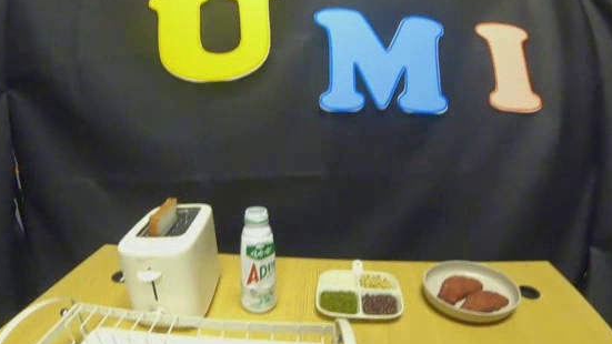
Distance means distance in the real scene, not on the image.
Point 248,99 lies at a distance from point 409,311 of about 64.7 centimeters.
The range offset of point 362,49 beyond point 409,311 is 33.3 centimeters.
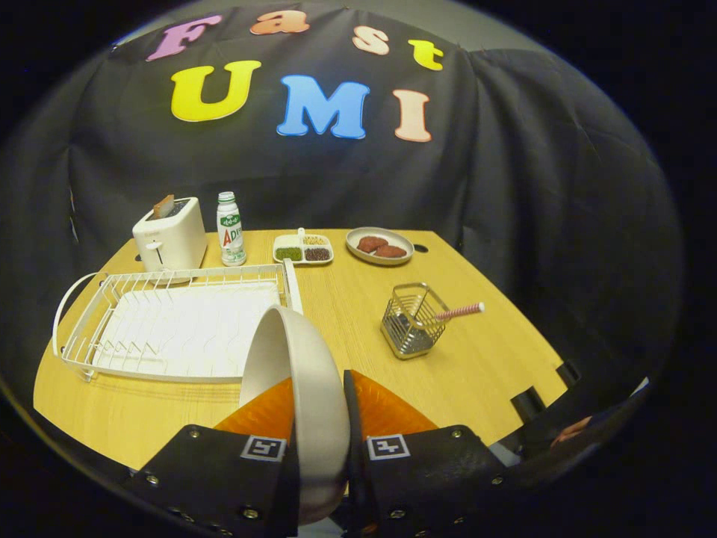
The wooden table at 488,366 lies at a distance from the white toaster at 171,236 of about 62.5 centimeters.
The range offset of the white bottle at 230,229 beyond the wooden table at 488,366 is 12.7 centimeters.
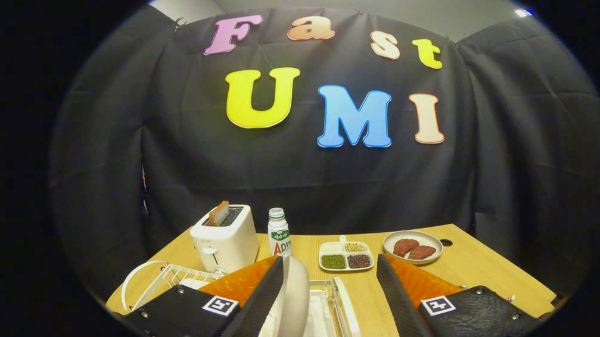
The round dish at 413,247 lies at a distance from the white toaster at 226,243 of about 49.5 centimeters.
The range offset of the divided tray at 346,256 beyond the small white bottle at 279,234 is 6.1 centimeters.
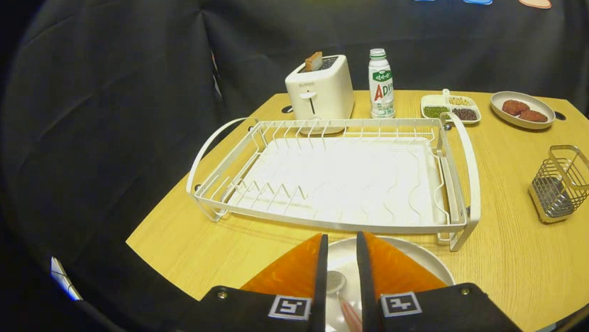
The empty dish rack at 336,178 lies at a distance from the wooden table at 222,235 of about 21.7 centimeters.
